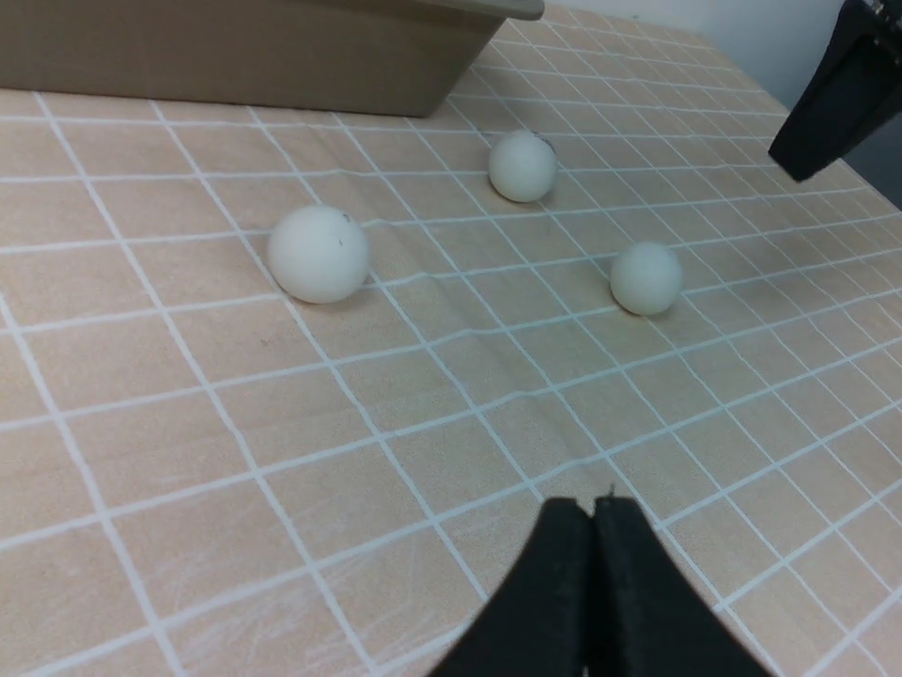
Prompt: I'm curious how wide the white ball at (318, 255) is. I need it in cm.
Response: 3.8 centimeters

